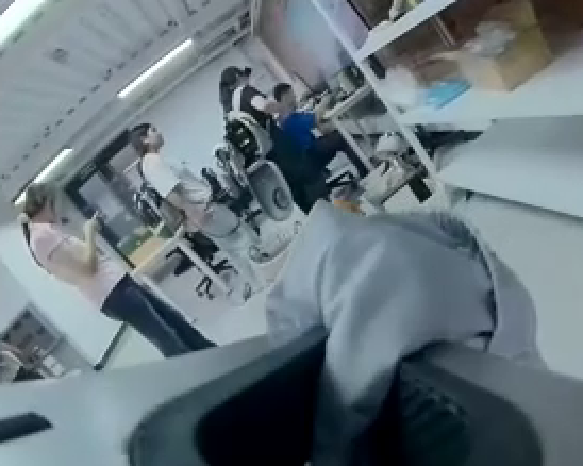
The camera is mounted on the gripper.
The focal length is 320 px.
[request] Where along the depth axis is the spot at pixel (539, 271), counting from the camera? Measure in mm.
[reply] About 1009 mm
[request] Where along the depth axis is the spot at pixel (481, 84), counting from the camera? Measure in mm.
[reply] About 1031 mm
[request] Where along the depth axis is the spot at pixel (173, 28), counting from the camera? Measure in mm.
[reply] About 3840 mm
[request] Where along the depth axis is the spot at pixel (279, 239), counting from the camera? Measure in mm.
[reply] About 2224 mm
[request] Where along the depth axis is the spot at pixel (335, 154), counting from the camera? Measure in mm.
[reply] About 2901 mm
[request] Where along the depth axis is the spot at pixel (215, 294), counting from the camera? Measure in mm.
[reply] About 3371 mm
